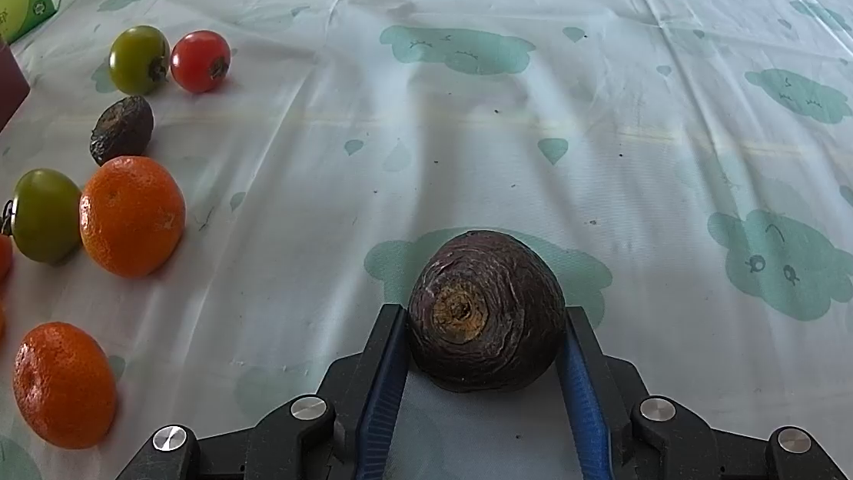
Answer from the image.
In terms of the image's left and right, which way does the dark fruit at (484, 301) go to reach the green tomato at (138, 51)?
Options: right | left
Answer: left
Is the dark fruit at (484, 301) over 0.7in across?
Options: No | Yes
Answer: Yes
vertically in the picture, does the green tomato at (138, 51) go down or up to reach the dark fruit at (484, 301)?
Options: down | up
Answer: down
To reach where the green tomato at (138, 51) sits, must the dark fruit at (484, 301) move closer to the camera or farther from the camera?
Options: closer | farther
Answer: farther
